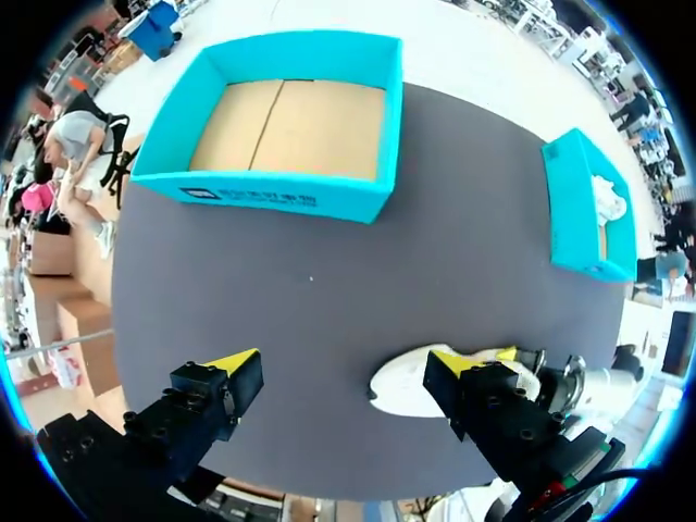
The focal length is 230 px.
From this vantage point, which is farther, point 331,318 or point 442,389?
point 331,318

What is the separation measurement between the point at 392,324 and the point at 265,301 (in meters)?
0.200

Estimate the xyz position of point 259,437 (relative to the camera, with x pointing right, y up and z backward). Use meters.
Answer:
(-0.171, -0.338, -0.338)

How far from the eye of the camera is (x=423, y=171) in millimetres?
352

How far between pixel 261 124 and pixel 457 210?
0.384 meters

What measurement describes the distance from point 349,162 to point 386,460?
570mm

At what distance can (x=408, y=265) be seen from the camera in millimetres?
348

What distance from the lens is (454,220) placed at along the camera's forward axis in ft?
1.151

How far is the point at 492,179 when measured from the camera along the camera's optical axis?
354 millimetres

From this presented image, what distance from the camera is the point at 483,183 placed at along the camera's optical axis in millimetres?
354

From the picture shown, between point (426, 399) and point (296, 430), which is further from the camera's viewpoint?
point (296, 430)

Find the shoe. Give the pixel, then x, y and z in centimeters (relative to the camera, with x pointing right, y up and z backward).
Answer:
[407,385], at (8.5, -16.5, -28.1)

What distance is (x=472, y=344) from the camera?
0.347m

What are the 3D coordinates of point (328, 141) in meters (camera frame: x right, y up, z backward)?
(-0.028, 0.210, -0.348)

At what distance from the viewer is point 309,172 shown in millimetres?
346

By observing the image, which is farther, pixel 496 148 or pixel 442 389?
pixel 496 148

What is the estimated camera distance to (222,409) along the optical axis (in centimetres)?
6.0

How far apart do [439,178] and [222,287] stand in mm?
411

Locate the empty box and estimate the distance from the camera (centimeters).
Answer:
(284, 197), 26.9 centimeters
